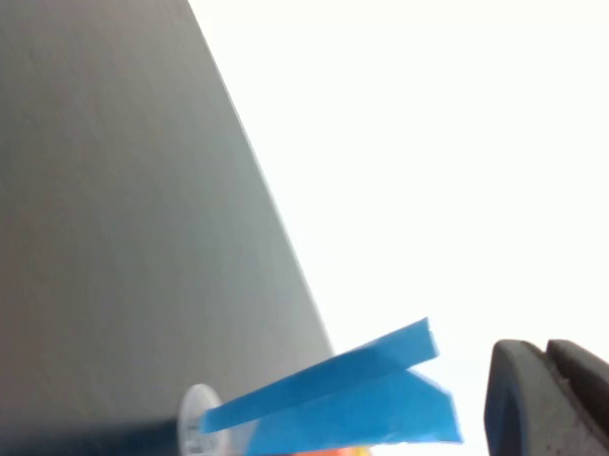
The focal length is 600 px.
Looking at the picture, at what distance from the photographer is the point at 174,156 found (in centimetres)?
35.7

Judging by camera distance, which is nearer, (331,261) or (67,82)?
(67,82)

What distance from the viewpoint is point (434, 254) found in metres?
0.658

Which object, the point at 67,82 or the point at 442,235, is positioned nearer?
the point at 67,82

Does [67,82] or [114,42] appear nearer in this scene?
[67,82]

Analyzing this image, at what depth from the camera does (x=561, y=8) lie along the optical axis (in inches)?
21.91

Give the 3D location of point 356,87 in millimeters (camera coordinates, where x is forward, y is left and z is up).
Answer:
(605, -52, 140)

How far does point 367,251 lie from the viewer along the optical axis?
667mm

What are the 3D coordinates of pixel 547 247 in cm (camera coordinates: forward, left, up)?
(63.9, -25.6, -2.1)

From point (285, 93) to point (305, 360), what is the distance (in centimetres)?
26.6

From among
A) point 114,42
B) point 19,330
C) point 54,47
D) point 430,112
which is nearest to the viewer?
point 19,330

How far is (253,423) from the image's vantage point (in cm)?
29.0

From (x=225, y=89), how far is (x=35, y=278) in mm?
368

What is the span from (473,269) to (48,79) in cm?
51.3

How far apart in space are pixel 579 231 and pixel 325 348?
292 millimetres

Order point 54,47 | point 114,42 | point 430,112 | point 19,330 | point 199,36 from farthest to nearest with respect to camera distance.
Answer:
point 430,112 → point 199,36 → point 114,42 → point 54,47 → point 19,330

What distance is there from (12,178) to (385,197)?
1.559ft

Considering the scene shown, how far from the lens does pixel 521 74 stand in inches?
22.88

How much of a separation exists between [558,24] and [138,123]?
0.423 m

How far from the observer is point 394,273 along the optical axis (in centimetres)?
67.2

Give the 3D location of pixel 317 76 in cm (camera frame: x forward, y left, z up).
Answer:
(60.4, -1.3, 15.2)

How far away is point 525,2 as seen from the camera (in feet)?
1.833

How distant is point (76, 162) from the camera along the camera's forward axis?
0.246 meters
